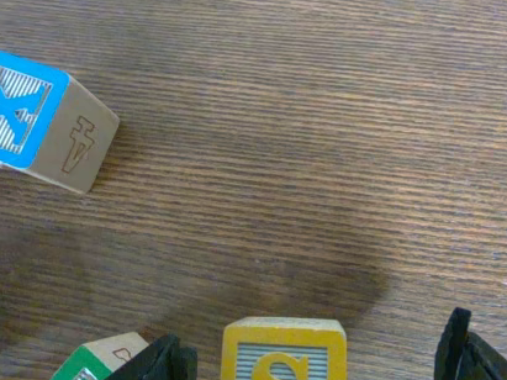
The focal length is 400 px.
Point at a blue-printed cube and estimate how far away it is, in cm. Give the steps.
Location: (28, 120)
Edge pixels: (14, 167), (52, 68)
Span in the image = sqrt((52 - 14)^2 + (167 - 68)^2) = 106 px
True span ≈ 3.1 cm
Depth = focal length * true span / span in the image = 400 * 3.1 / 106 = 11.7 cm
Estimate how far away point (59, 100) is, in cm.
11.6
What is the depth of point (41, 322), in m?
0.135
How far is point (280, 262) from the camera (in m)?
0.135
